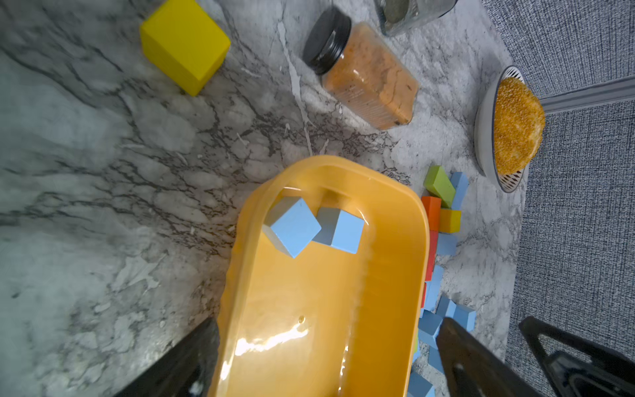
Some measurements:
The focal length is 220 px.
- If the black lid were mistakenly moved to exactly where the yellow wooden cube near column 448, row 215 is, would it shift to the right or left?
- Right.
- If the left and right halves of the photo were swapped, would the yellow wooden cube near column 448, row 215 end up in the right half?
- No.
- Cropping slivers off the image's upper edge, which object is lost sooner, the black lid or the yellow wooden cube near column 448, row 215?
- The black lid.
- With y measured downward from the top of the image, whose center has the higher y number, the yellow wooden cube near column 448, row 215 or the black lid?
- The yellow wooden cube.
